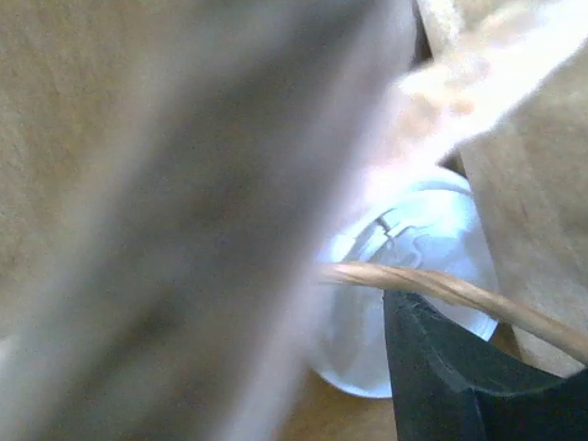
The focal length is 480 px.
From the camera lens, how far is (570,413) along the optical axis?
4.0 centimetres

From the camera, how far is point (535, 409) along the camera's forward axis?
0.138 ft

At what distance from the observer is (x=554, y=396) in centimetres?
4.0

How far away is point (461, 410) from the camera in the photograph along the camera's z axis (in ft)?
0.21

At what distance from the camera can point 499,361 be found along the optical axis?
0.259 feet

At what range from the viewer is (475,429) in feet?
0.19

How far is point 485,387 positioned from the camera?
0.06 meters

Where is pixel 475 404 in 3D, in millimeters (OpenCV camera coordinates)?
(22, 23, 57)

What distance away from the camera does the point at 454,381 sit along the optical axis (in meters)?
0.07

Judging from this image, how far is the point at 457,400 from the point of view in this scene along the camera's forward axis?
6.4 centimetres
